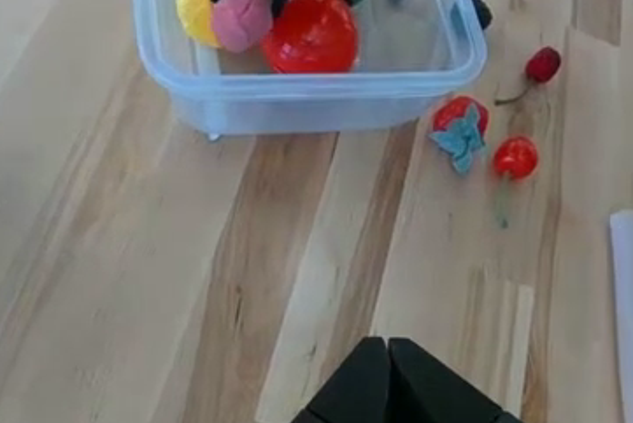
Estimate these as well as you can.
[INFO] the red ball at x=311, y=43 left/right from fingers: 3 cm left
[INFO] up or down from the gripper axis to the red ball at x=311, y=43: up
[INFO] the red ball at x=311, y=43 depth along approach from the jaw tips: 23 cm
